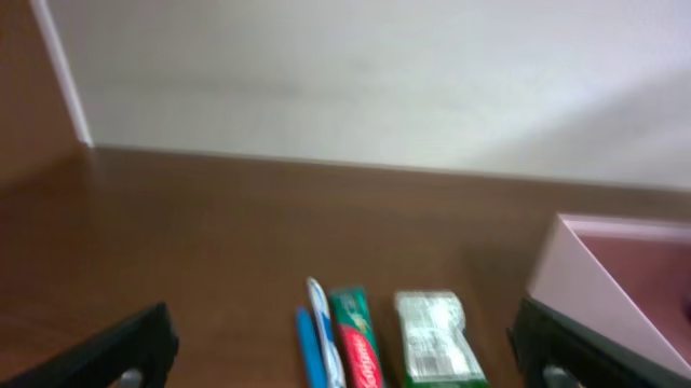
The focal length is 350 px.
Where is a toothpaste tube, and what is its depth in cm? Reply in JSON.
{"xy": [349, 298], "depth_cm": 32.9}
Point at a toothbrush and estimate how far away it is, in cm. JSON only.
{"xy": [317, 296], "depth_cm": 33.1}
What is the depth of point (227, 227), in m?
0.443
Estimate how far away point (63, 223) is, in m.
0.437
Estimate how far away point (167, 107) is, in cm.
63.1
